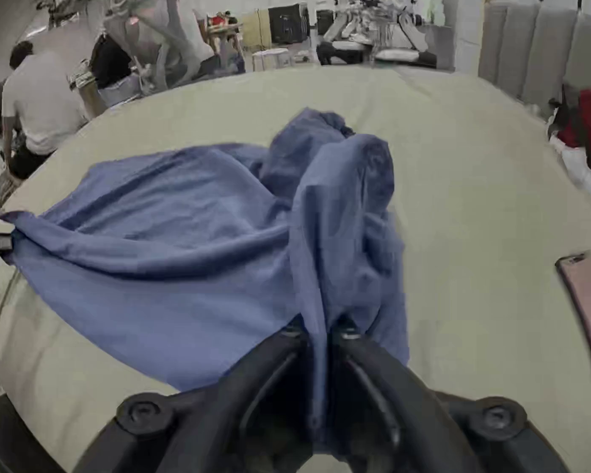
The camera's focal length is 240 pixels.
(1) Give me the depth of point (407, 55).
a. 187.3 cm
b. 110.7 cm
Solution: a
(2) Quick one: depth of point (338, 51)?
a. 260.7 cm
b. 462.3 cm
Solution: a
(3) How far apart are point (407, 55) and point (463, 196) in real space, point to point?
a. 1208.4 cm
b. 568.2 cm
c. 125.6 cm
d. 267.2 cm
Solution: d
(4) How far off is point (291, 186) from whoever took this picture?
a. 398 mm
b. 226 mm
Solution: b
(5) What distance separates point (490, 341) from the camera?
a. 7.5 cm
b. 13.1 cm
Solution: b
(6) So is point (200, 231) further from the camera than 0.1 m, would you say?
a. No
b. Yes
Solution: b
